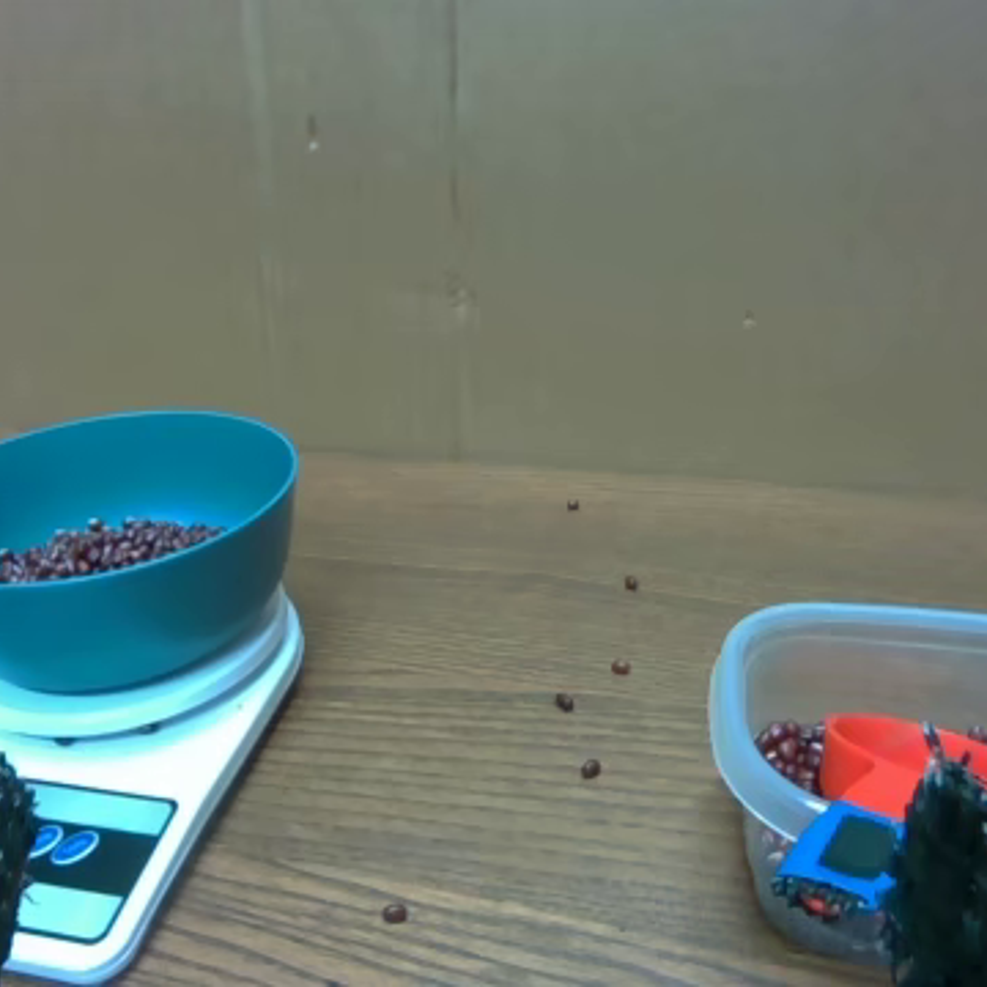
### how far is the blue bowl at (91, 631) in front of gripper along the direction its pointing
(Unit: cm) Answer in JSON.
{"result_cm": 19.6}

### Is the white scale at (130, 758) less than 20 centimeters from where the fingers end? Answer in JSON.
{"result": false}

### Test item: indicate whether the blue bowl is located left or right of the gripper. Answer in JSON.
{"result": "left"}

